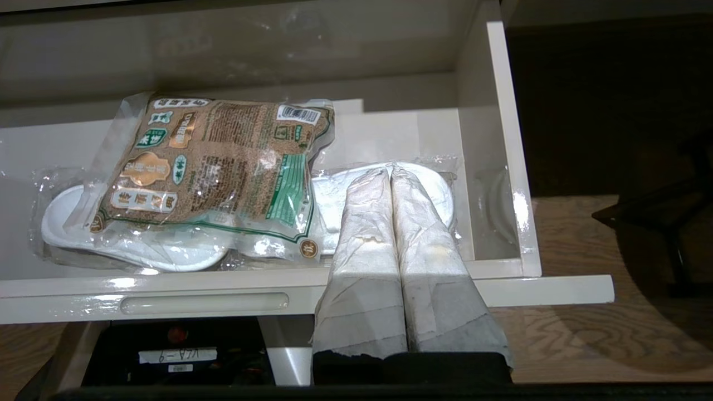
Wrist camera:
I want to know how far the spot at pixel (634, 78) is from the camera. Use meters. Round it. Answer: roughly 0.93m
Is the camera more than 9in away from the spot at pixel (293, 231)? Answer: yes
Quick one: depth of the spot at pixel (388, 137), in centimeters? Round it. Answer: roughly 50cm
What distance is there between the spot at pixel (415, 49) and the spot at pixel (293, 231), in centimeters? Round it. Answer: roughly 27cm
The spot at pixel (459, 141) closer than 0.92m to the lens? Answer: yes
